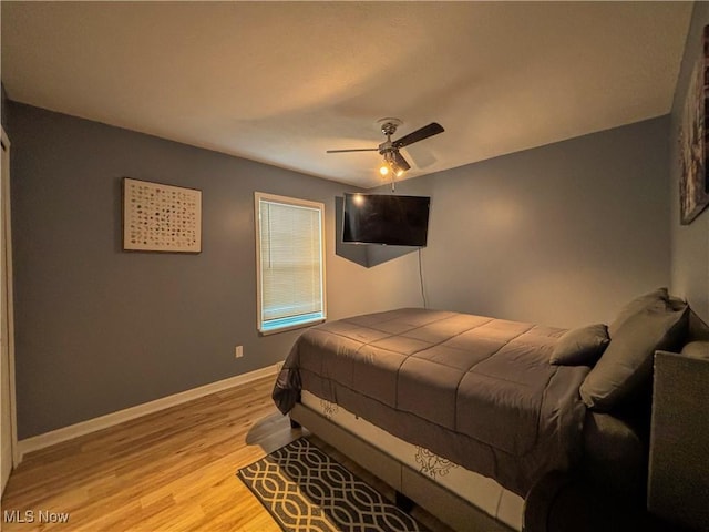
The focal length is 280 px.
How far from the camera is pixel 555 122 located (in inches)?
96.0

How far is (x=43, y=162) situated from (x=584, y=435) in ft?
11.7

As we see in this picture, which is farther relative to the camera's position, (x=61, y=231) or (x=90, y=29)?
(x=61, y=231)

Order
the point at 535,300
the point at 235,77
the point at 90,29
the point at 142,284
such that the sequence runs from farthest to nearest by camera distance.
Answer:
the point at 535,300 > the point at 142,284 > the point at 235,77 > the point at 90,29

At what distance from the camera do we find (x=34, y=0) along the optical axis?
121cm

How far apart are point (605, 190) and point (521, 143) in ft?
2.85

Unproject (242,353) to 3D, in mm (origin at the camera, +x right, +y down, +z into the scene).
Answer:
(-1256, 972, 3146)

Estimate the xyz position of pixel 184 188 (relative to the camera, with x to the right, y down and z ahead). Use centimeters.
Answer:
(-164, -74, 272)

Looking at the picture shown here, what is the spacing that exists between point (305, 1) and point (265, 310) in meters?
2.87

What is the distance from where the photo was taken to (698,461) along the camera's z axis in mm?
684

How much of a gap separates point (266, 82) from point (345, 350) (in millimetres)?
1834

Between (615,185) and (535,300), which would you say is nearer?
(615,185)

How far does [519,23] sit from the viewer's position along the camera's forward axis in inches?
54.9

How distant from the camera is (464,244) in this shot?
356 centimetres

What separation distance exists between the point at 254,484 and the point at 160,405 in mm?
1468

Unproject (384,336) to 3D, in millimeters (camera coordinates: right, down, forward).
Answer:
(228, 525, 2104)

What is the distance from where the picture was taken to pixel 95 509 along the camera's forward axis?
154 cm

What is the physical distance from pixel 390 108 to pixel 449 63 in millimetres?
567

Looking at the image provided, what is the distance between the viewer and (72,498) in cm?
162

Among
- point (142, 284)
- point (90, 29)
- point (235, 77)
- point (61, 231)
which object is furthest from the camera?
point (142, 284)

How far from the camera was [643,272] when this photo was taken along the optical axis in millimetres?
2451

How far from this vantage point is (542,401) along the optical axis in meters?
1.15

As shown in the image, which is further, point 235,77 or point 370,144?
point 370,144
